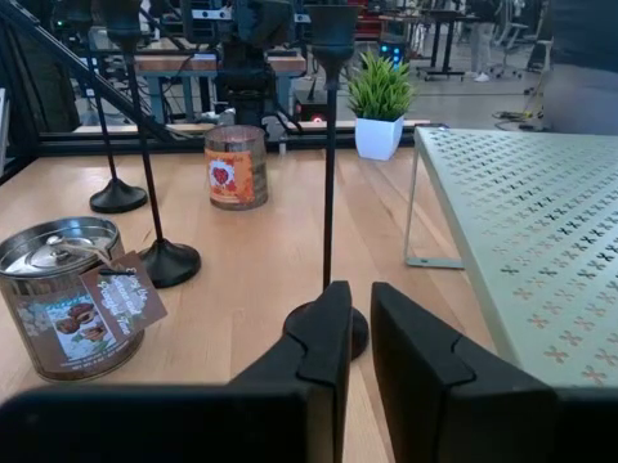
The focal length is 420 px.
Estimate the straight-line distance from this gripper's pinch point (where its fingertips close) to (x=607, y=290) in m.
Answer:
0.115

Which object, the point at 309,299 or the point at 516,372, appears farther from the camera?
the point at 309,299

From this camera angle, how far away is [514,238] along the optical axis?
19.6 cm

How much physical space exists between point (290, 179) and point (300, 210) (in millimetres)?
101

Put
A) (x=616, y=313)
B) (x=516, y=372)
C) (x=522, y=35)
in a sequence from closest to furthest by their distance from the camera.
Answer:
1. (x=516, y=372)
2. (x=616, y=313)
3. (x=522, y=35)

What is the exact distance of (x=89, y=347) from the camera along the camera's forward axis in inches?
11.17

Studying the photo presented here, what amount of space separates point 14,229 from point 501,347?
0.527 metres

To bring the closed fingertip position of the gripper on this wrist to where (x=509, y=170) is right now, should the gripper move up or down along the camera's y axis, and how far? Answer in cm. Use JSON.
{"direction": "up", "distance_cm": 6.0}

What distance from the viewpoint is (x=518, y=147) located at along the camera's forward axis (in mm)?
322

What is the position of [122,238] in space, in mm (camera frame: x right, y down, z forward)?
(-204, 8, 467)

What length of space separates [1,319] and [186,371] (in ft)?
0.562

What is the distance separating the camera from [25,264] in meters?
0.269

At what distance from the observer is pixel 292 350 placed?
0.224ft

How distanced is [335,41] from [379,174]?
43.1 centimetres

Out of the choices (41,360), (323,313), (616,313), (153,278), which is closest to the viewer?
(323,313)

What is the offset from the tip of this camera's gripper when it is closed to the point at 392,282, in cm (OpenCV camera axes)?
(6.5, 3.0, 28.7)

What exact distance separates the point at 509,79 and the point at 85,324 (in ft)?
19.133

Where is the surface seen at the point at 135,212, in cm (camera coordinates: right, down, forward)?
(-21.2, -2.3, 52.1)

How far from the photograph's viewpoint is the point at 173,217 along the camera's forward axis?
507 millimetres

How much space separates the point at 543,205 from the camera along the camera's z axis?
229mm

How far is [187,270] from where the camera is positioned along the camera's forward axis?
396mm

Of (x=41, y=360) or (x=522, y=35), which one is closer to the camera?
(x=41, y=360)

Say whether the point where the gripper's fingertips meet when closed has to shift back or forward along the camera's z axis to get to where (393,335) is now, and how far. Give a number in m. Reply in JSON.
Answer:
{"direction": "back", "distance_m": 0.025}

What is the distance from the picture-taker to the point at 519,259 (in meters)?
0.180

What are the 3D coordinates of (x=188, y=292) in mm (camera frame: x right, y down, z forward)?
(-108, 55, 381)

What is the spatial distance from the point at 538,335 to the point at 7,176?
0.715 metres

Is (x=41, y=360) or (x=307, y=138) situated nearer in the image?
(x=41, y=360)
